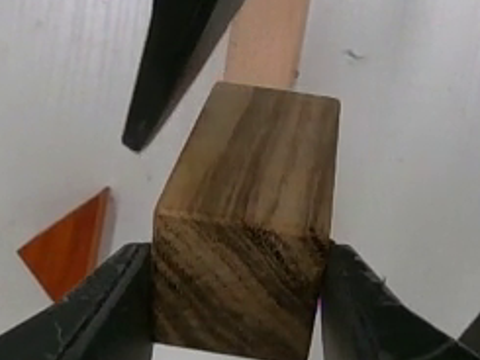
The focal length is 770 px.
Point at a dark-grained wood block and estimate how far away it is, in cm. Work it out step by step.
Pixel: (243, 214)
Edge pixels: (157, 208), (328, 233)
Size in pixels = √((328 − 157)² + (233 − 208)²) = 173 px
Physical size ≈ 3.0 cm
Depth = focal length × physical size ÷ size in pixels = 770 × 3.0 ÷ 173 = 13.4 cm
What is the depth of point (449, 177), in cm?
34.7
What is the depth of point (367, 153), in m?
0.344
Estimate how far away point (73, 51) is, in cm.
33.1
